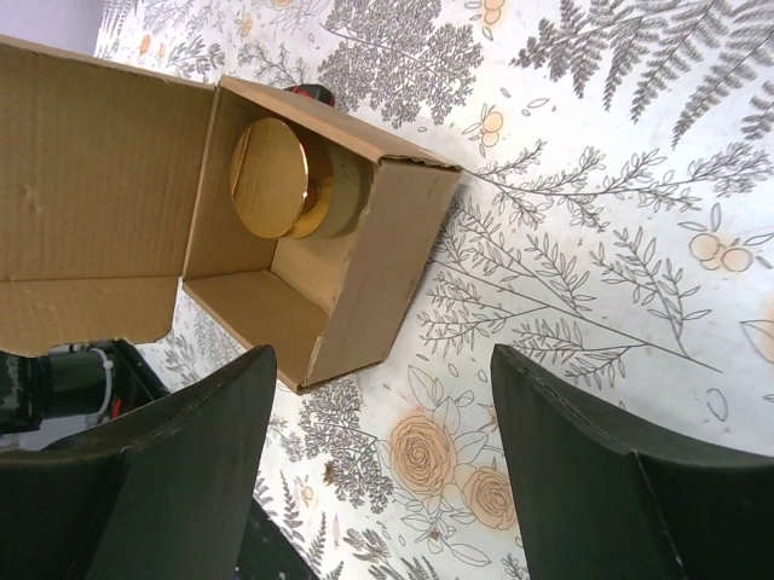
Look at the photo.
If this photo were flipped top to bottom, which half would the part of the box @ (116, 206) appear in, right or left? left
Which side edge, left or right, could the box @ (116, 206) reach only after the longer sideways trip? right
